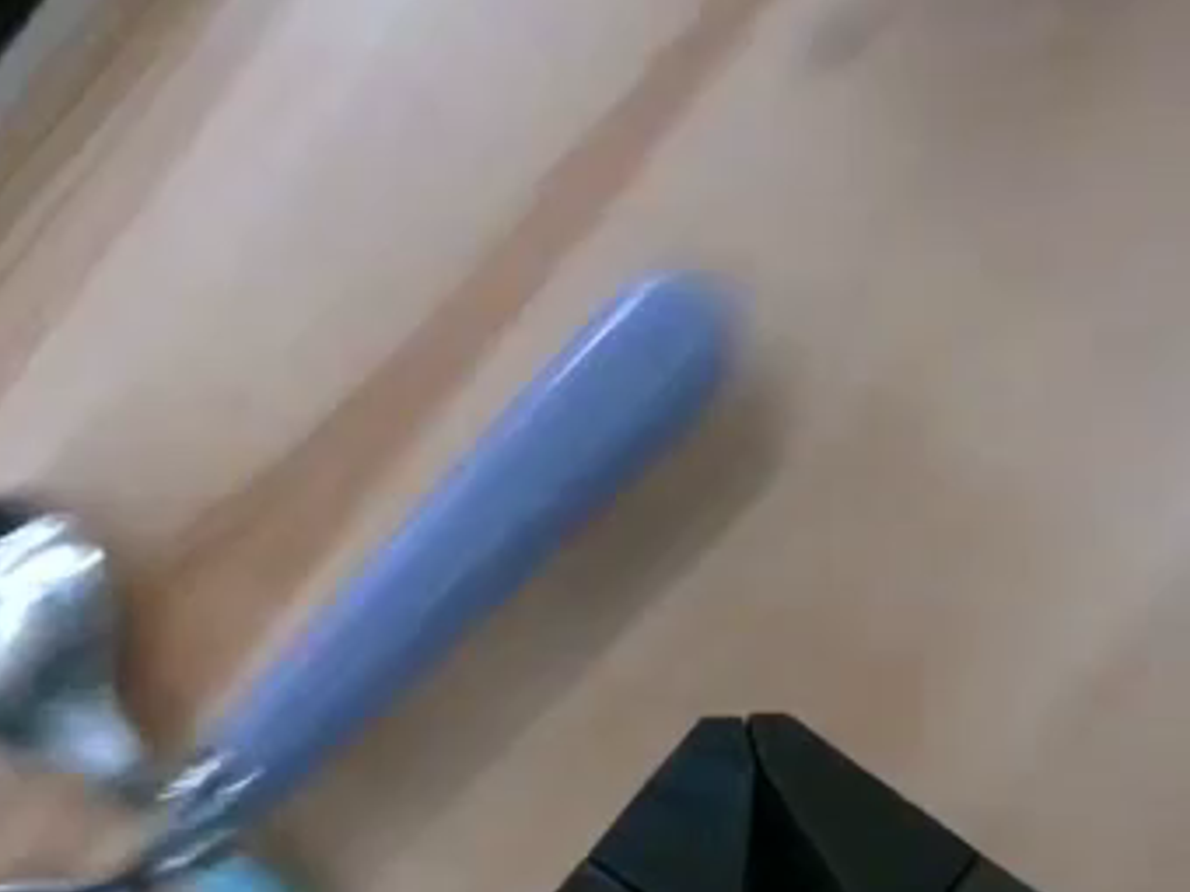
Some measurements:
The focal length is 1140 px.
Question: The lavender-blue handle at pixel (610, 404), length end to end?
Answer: 0.099 metres

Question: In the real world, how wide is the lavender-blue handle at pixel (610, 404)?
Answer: 0.015 metres

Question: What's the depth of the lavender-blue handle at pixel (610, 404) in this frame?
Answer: 0.140 metres

